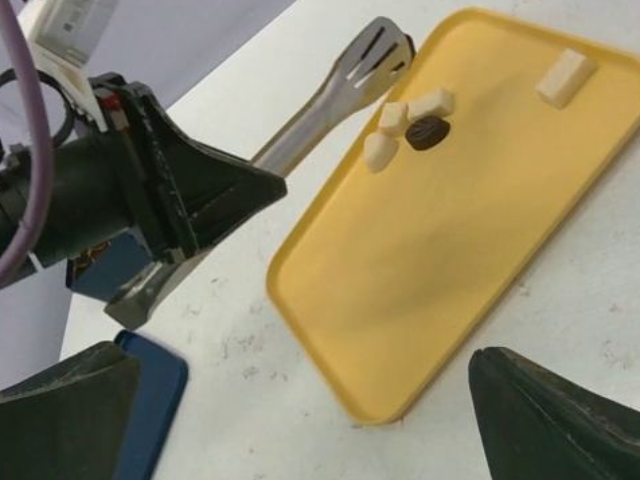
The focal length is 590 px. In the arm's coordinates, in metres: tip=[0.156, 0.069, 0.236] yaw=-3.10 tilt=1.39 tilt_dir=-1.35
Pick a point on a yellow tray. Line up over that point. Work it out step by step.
Yellow tray: at (417, 237)
Going straight down, the gripper lands at: (621, 458)
Gap right in the image ≈ -0.115 m
Gap up in the image ≈ 0.180 m
Image right, in the arm's axes = (cos(yaw), sin(yaw)) = (cos(-3.10), sin(-3.10)) = (-0.999, -0.042)
Image up, in the arm's axes = (-sin(yaw), cos(yaw)) = (0.042, -0.999)
Move = gap right × image right + gap up × image up = -0.115 × (-0.999, -0.042) + 0.180 × (0.042, -0.999) = (0.122, -0.175) m
Goal = tip + move = (0.156, 0.069) + (0.122, -0.175) = (0.278, -0.106) m
Distance to move = √(0.122² + (-0.175)²) = 0.213 m
Already lined up (within 0.02 m)? 0.213 ≥ 0.02, so no
